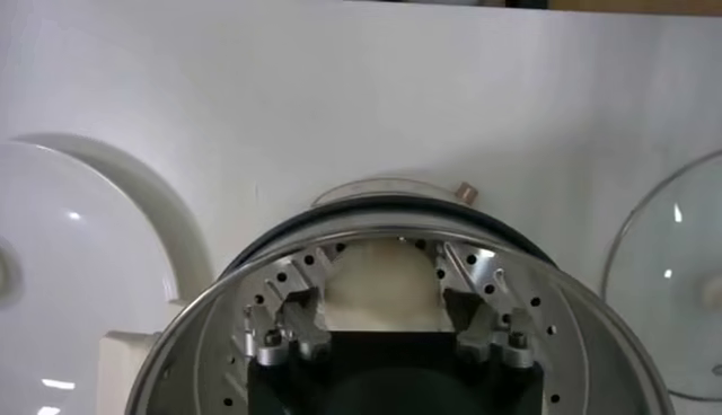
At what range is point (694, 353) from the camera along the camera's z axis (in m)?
0.410

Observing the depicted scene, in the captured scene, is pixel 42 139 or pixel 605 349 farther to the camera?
pixel 42 139

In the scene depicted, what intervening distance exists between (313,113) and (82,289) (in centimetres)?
31.9

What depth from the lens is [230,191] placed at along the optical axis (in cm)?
39.1

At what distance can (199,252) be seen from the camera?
15.88 inches

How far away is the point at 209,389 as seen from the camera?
0.888 ft

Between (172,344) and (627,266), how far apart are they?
43.2cm

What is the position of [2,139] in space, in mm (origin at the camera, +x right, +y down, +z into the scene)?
(-372, -74, 382)

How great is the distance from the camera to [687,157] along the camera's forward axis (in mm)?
377

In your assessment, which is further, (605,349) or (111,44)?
(111,44)

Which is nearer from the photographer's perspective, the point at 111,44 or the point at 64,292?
the point at 111,44

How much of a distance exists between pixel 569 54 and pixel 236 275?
36.5 cm

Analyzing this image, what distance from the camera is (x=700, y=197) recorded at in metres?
0.383

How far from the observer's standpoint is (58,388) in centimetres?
43.0

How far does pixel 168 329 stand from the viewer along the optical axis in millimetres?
184

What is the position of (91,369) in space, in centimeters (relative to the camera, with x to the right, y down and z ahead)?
(-31.4, 18.1, 42.6)

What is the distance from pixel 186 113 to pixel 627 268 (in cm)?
48.9

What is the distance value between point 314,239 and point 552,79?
303 millimetres

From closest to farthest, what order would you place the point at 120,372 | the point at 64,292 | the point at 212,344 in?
the point at 120,372 < the point at 212,344 < the point at 64,292

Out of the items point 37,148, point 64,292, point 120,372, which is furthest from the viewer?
point 64,292

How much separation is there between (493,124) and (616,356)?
22.9 centimetres

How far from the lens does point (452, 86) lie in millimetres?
369

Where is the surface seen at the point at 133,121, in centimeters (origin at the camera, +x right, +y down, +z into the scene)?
(-23.5, -9.2, 37.7)
